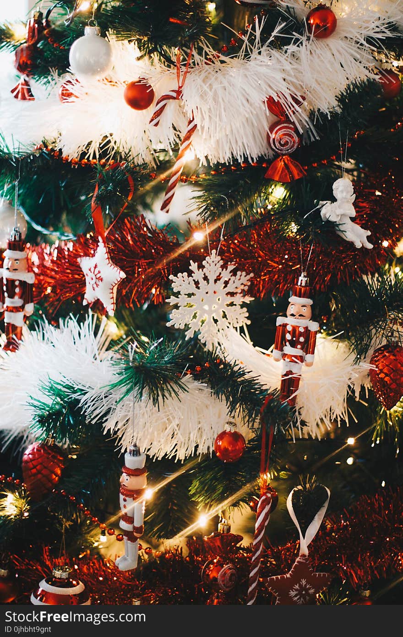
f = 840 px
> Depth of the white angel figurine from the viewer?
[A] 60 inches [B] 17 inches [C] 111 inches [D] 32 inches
D
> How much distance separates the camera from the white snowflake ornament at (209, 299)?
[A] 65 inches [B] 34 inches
B
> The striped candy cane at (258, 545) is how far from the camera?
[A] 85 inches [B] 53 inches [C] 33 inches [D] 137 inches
C
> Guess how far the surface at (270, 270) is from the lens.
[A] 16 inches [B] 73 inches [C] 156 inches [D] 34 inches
D
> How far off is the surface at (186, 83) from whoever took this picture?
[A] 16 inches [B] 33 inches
B
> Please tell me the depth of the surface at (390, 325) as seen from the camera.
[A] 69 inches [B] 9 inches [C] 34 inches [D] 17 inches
C
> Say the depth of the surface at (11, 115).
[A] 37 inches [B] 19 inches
A
